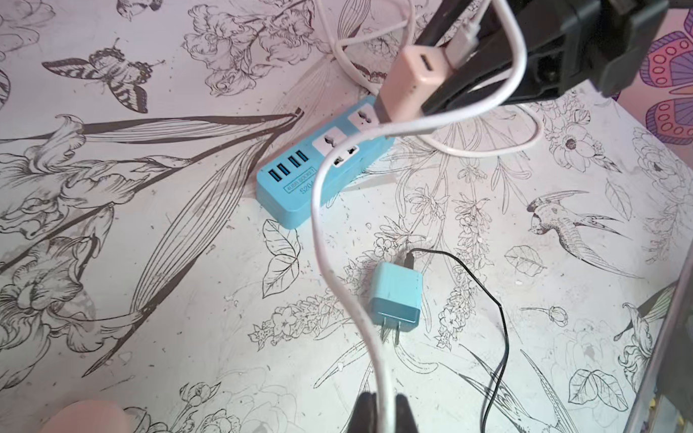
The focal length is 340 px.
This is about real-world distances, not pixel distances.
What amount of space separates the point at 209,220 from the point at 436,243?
0.209 meters

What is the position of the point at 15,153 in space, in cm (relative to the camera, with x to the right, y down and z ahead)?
(-25.9, -4.6, 30.3)

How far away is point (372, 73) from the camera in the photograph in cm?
42.9

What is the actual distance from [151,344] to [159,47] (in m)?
0.284

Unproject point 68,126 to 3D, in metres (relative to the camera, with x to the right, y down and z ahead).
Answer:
(-0.234, -0.072, 0.322)

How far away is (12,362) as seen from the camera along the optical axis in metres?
0.241

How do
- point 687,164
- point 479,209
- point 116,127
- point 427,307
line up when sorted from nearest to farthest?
1. point 427,307
2. point 116,127
3. point 479,209
4. point 687,164

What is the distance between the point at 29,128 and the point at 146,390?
9.04 inches

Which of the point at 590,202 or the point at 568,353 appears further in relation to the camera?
the point at 590,202

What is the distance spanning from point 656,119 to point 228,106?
25.70 inches

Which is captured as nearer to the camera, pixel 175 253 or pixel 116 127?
pixel 175 253

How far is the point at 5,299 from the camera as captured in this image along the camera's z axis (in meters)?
0.256

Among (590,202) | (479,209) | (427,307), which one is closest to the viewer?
(427,307)

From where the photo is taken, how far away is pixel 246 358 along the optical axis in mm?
262

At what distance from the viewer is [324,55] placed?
424mm

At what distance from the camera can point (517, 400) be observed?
280mm

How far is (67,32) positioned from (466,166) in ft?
1.397

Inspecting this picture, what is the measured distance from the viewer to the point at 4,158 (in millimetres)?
300

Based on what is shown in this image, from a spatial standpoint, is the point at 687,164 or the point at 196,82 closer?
the point at 196,82

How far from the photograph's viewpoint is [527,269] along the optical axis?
34.1cm

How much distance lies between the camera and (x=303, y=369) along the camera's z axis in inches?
10.42

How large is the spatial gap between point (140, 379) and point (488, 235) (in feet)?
1.049

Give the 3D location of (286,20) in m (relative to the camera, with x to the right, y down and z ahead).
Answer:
(-0.071, -0.229, 0.439)
